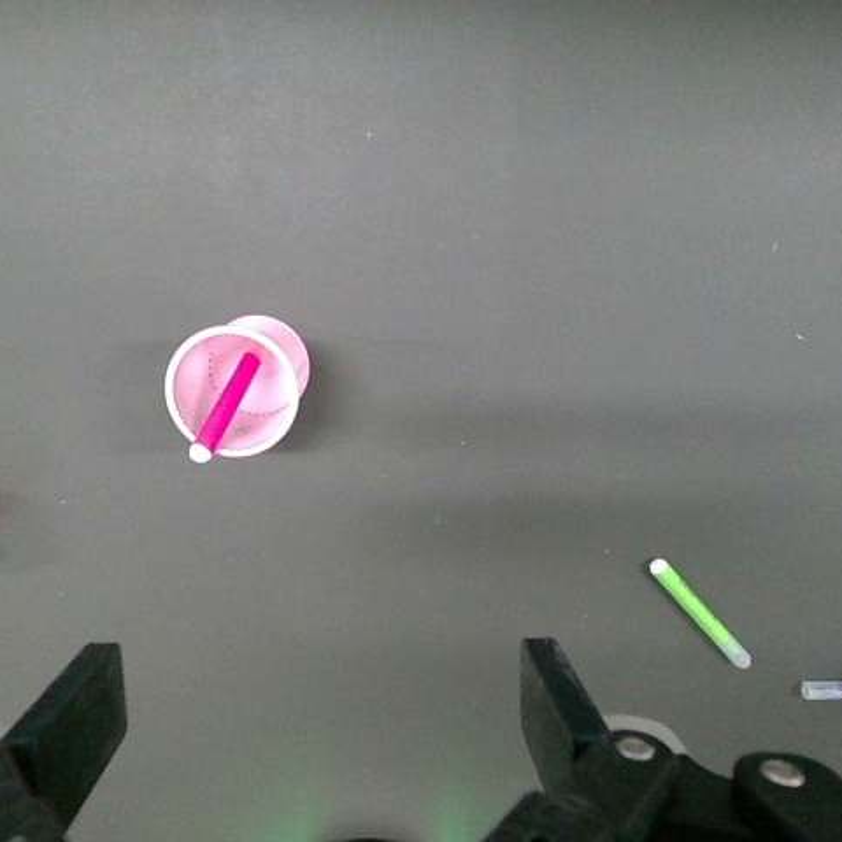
jaw alignment to the pink marker seen at <206, 446> (inches; positive means left and down) = (+3.9, -1.0)
fingertips to the pink marker seen at <206, 446> along approach axis (inches) = 11.4
